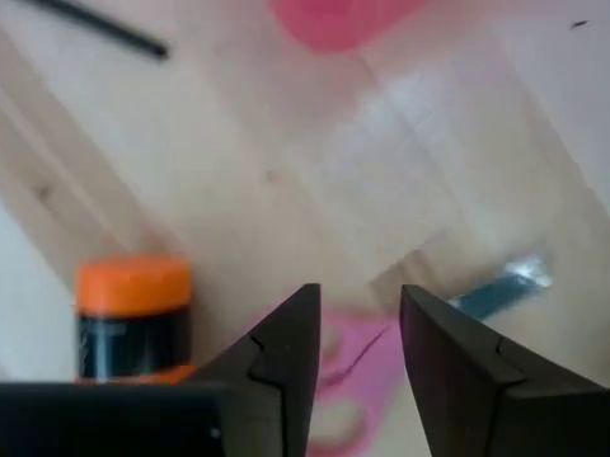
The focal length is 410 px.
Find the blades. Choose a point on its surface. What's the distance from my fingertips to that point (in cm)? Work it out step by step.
Where the fingertips would meet: at (363, 300), depth ~ 10.9 cm
Blades: at (501, 292), depth ~ 15.1 cm
Forward = object depth - fingertip depth = 15.1 - 10.9 = 4.2 cm
Right of the fingertips ~ 5.5 cm
Down from the fingertips ~ 0.4 cm
Distance = sqrt(forward**2 + right**2 + down**2) = sqrt(4.2**2 + 5.5**2 + 0.4**2) = 6.9 cm
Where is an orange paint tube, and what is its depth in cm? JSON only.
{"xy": [134, 316], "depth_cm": 11.7}
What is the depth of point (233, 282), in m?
0.149
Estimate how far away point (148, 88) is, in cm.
14.4
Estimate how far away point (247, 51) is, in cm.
14.4
